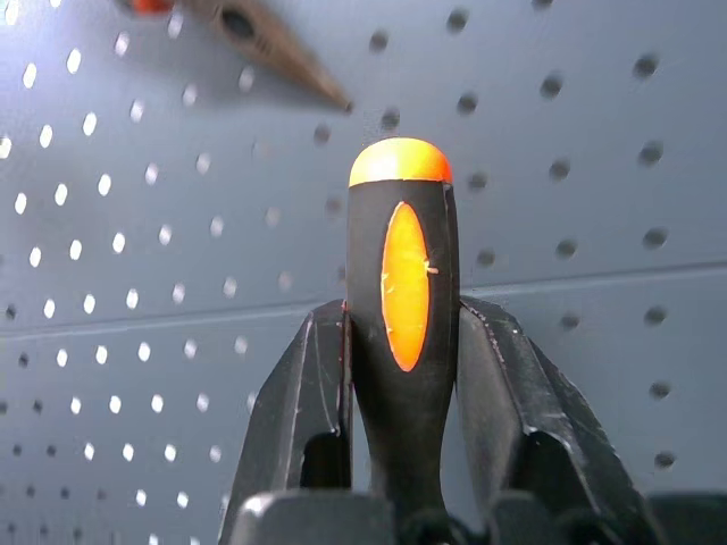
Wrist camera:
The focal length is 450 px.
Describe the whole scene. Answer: A dark gripper holds a black and orange tool handle in front of a grey panel with rows of holes. Part of another tool, with a pointed metal tip and a bit of orange, is visible at the top left.
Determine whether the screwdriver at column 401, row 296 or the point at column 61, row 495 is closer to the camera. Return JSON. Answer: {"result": "screwdriver at column 401, row 296"}
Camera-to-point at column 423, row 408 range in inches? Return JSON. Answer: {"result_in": 3.5}
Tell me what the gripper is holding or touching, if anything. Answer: It is holding a black tool handle with an orange end and an orange oval on its side.
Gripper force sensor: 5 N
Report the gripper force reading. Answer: The gripper force reading is 5 N.
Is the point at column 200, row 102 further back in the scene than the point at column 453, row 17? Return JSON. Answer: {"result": true}
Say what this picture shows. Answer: It shows a gripper holding a black and orange handle in front of a grey perforated panel, with a pointed metal tool partly in view at the top.
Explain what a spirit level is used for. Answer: A spirit level is used to check whether a surface is perfectly horizontal or vertical.
